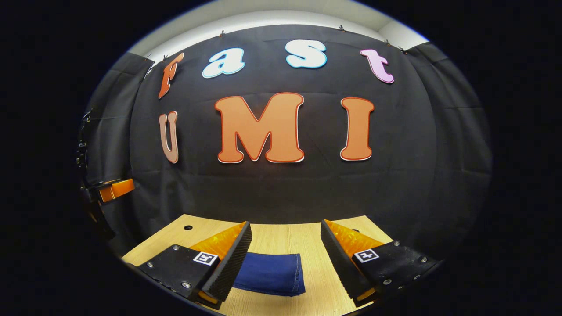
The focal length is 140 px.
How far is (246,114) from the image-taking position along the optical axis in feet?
1.831

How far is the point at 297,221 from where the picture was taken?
67.0 centimetres

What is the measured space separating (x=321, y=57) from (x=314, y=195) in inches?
31.02

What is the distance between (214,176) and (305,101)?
1.905 ft

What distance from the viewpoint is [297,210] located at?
65.3 centimetres

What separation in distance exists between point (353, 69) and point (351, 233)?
31.46 inches

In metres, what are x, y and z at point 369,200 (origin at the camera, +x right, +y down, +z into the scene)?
(0.481, 0.244, 0.641)

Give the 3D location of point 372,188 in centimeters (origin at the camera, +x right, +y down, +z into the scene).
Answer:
(48.0, 15.9, 62.5)

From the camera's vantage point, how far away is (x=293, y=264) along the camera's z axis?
1.134 ft

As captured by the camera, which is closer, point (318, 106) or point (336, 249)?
point (336, 249)

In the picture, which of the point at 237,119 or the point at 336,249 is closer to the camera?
the point at 336,249

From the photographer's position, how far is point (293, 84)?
544mm

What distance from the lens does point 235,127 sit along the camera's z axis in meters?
0.570

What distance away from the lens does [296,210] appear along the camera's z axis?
65.4 centimetres

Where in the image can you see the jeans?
(271,273)

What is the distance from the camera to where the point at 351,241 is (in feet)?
0.293

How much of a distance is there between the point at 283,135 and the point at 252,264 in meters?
0.564
